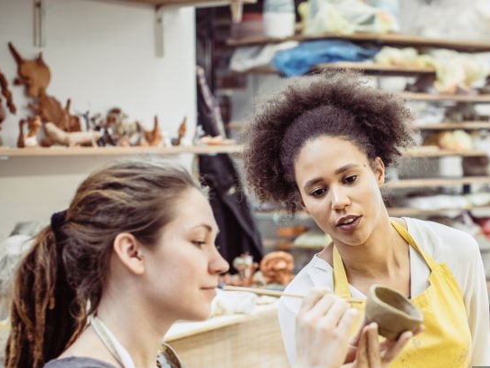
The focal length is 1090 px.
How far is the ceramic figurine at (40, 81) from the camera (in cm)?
402.3
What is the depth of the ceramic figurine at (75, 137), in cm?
392.6
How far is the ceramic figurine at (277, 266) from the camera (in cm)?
455.9
